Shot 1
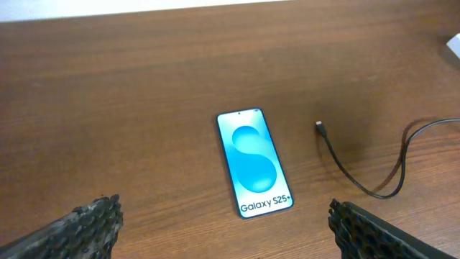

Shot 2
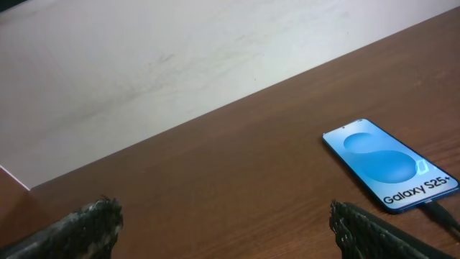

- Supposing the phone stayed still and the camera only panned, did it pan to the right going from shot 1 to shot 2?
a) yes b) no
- b)
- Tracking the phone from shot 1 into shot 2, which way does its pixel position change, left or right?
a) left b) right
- b)
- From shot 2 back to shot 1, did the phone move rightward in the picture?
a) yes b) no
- b)
